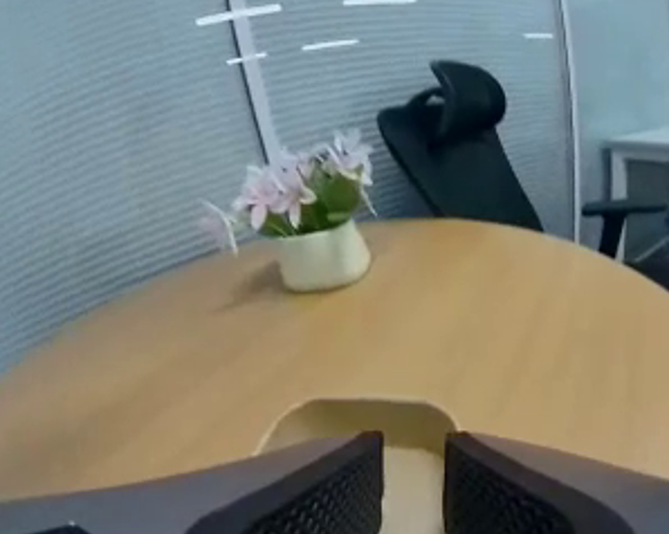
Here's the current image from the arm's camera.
Distance of the swivel chair at x=461, y=144 from the lens, in cm? Looks like 73.5 cm.
What's the depth to the spot at x=530, y=299, in cm? 29.7 cm, roughly.
From where this photo was taken, how far away is the spot at x=207, y=324, in cm? Its depth is about 45.9 cm.
depth of the spot at x=189, y=265 relative to the spot at x=416, y=431, how much more
Use cm. 57.5 cm, approximately.
does the spot at x=665, y=126 sit further than 90 cm away from the lens yes
